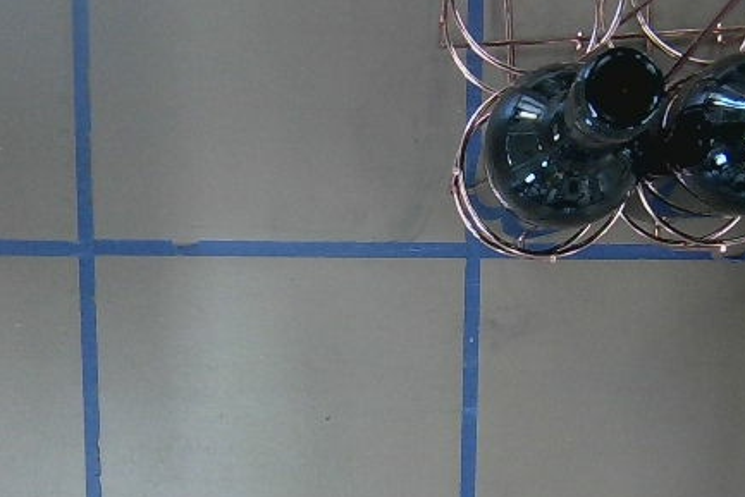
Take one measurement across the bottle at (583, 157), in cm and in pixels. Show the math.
Actual size ≈ 6.7 cm
Endpoints: (557, 66), (601, 216)
Size in the image = √((601 - 557)² + (216 - 66)²) = 156 px
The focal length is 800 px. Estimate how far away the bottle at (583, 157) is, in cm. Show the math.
Depth = focal length × actual size / size in the image = 800 × 6.7 / 156 = 34.4 cm
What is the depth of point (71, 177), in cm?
49.7
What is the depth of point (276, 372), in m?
0.514
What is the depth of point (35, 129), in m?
0.493
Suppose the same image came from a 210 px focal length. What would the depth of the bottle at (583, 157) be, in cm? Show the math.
Depth = focal length × actual size / size in the image = 210 × 6.7 / 156 = 9.0 cm
